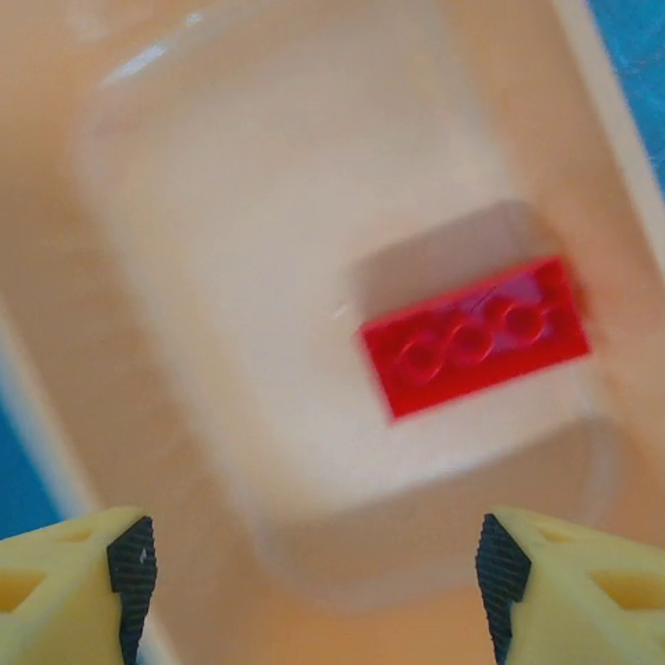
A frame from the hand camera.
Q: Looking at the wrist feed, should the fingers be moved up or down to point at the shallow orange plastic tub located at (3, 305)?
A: up
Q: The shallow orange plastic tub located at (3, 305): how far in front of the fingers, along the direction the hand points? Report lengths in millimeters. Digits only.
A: 68
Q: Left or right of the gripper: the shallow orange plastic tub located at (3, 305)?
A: left
